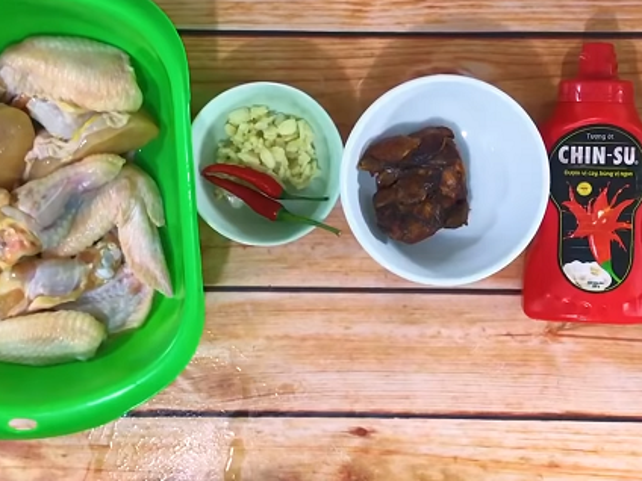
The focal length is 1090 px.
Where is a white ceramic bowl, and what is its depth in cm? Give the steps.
Location: (488, 179)
Opposite edges: (453, 76), (456, 285)
Span in the image = √((456 − 453)² + (285 − 76)²) = 209 px
Physical span ≈ 12.5 cm
Depth = focal length × physical span ÷ span in the image = 1090 × 12.5 ÷ 209 = 65.2 cm
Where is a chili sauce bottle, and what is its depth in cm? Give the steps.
Location: (594, 203)
Opposite edges: (588, 321), (603, 43)
Span in the image = √((603 − 588)² + (321 − 43)²) = 278 px
Physical span ≈ 17.0 cm
Depth = focal length × physical span ÷ span in the image = 1090 × 17.0 ÷ 278 = 66.7 cm
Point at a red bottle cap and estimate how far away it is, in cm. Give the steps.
Location: (597, 77)
Opposite edges: (559, 82), (630, 82)
Span in the image = 630 − 559 = 71 px
Physical span ≈ 4.3 cm
Depth = focal length × physical span ÷ span in the image = 1090 × 4.3 ÷ 71 = 66.0 cm
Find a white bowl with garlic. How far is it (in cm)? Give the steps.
Location: (270, 152)
Opposite edges: (259, 82), (274, 245)
Span in the image = √((274 − 259)² + (245 − 82)²) = 164 px
Physical span ≈ 10.0 cm
Depth = focal length × physical span ÷ span in the image = 1090 × 10.0 ÷ 164 = 66.5 cm
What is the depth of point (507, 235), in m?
0.654
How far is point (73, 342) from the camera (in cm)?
64.4
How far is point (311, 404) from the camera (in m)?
0.706
